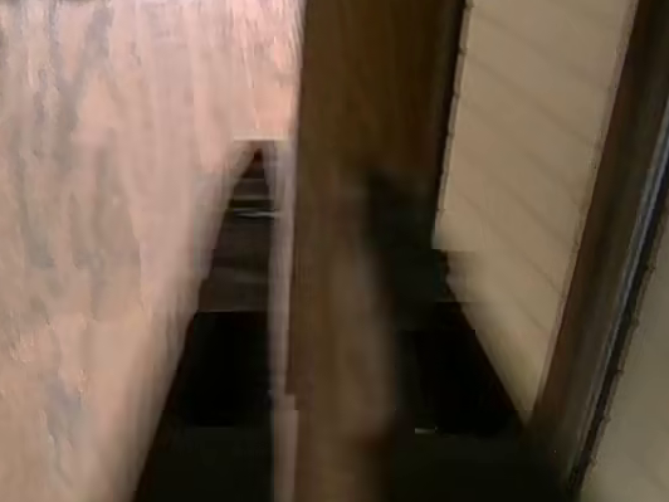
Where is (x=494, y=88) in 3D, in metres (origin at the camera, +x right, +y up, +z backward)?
(0.069, 0.071, -0.362)

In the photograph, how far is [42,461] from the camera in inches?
23.15

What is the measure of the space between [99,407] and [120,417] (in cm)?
1.8

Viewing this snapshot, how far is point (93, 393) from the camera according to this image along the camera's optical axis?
571mm

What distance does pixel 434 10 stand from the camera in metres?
0.504

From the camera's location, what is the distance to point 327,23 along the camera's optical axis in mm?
488

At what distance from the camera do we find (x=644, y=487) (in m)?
0.281

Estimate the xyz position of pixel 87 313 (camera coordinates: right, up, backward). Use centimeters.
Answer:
(-16.6, -4.3, -53.6)

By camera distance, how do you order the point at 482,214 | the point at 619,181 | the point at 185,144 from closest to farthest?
the point at 619,181, the point at 482,214, the point at 185,144

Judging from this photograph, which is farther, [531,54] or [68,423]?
[68,423]

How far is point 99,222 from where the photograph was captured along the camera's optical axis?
0.506m

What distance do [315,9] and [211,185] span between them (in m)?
0.127

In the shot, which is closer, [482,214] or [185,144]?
[482,214]

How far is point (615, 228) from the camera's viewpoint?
267 mm

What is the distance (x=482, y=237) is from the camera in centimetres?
38.9

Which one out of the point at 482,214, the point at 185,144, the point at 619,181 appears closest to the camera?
the point at 619,181

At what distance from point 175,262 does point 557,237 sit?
0.287 metres

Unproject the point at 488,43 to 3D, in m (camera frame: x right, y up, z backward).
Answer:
(0.066, 0.091, -0.363)

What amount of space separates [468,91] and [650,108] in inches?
5.76

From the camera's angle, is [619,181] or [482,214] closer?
[619,181]

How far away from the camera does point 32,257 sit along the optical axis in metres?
0.502

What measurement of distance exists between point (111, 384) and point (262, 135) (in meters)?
0.212

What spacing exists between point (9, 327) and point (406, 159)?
288mm
